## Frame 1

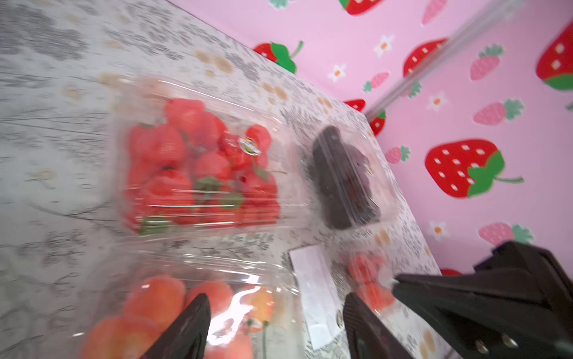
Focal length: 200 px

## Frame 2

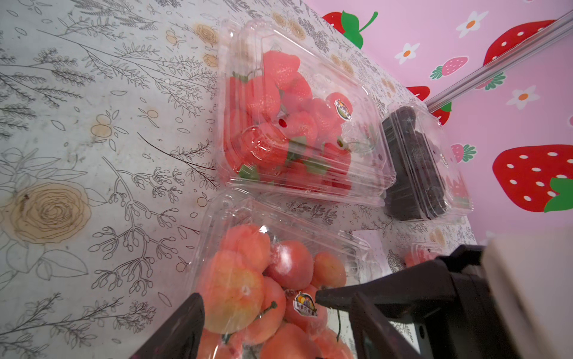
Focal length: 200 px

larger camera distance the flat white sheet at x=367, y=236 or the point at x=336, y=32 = point at x=336, y=32
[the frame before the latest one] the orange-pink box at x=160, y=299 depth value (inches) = 5.9
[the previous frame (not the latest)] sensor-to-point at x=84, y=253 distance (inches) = 6.6
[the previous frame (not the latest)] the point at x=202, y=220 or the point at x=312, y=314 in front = point at x=202, y=220
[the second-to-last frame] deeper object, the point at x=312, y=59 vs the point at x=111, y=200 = point at x=312, y=59
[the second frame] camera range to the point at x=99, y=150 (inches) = 6.0
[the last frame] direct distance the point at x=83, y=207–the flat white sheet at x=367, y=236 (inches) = 12.3
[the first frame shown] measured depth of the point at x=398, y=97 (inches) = 30.6
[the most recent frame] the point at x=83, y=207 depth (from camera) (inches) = 5.5
